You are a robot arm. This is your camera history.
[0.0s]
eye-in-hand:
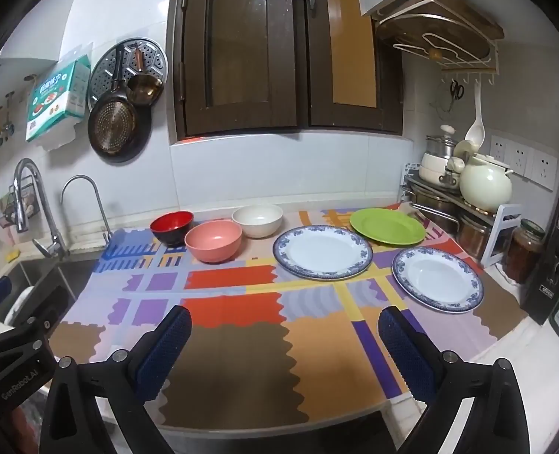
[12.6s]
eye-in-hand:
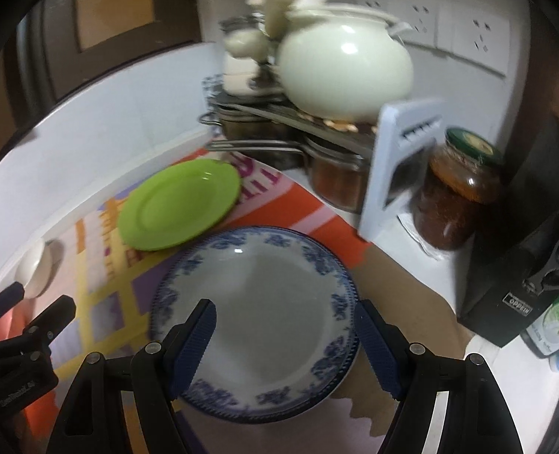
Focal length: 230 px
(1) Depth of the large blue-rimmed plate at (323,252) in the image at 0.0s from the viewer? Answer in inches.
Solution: 18.7 in or so.
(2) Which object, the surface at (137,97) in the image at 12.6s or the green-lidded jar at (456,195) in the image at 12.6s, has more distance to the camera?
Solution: The surface at (137,97) in the image at 12.6s lies farther out.
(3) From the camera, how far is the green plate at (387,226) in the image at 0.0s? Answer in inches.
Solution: Estimated at 22.6 in.
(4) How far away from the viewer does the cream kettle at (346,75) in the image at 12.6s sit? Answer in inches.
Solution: 6.3 in or so.
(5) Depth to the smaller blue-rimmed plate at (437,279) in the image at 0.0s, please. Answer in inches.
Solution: I'd say 14.4 in.
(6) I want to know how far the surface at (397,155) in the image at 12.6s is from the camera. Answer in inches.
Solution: Its depth is about 6.9 in.
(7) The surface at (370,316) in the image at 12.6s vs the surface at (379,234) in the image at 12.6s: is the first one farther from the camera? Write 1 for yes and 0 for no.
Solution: 0
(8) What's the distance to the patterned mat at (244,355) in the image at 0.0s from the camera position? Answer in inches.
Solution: Somewhere near 10.3 in.
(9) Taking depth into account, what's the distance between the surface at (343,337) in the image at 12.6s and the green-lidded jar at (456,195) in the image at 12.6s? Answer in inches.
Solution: Just about 7.1 in.
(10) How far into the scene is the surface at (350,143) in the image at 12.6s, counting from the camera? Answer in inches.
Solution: Estimated at 7.6 in.
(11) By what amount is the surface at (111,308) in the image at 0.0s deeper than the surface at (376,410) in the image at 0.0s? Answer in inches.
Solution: Estimated 5.7 in.
